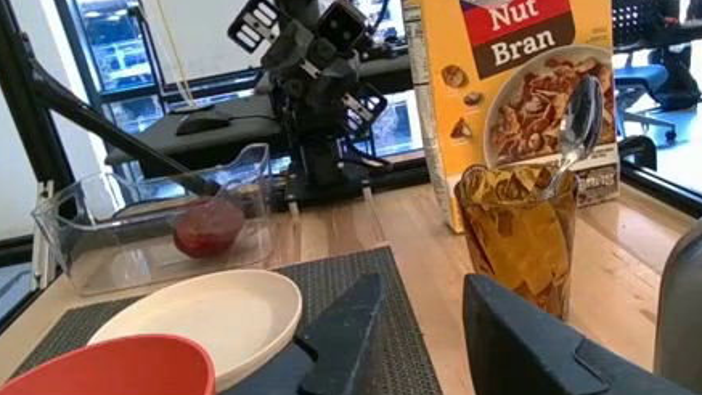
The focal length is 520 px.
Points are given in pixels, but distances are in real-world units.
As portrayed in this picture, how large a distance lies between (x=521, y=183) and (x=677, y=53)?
12.884 feet

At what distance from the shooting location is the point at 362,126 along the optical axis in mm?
613

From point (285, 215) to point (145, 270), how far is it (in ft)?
0.668

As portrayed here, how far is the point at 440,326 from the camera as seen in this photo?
1.392 feet

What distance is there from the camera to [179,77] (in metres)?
3.487

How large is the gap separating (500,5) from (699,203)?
0.288m

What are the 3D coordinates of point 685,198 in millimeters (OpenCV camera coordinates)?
(357, 1, 535)

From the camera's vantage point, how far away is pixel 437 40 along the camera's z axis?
1.732 ft

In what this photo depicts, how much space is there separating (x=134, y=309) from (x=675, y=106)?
14.374 feet

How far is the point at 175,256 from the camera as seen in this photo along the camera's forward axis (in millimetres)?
629

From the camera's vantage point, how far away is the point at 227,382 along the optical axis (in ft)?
1.280

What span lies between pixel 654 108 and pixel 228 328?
14.228ft

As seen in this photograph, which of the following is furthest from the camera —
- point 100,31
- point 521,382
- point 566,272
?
point 100,31

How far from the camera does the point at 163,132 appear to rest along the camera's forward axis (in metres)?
1.265

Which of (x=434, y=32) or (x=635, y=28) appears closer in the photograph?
(x=434, y=32)

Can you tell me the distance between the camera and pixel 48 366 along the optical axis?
0.336 metres

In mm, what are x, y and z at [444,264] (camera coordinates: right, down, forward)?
(95, 68, 526)

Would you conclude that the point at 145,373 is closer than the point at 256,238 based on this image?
Yes

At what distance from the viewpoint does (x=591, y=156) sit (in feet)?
1.899

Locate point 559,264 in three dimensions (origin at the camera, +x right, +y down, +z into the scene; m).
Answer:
(0.156, 0.050, 0.380)

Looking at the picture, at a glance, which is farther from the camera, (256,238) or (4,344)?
(256,238)

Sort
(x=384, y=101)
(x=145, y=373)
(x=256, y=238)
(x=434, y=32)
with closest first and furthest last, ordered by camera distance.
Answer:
1. (x=145, y=373)
2. (x=434, y=32)
3. (x=384, y=101)
4. (x=256, y=238)

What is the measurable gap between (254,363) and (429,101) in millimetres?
316
